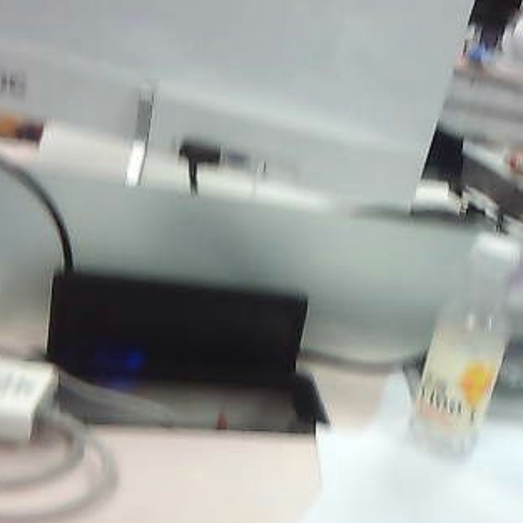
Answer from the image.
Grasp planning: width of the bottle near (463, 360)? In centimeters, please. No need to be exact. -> 6 centimeters
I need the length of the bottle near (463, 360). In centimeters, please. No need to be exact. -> 20 centimeters
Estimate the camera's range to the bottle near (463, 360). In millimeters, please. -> 645 millimeters
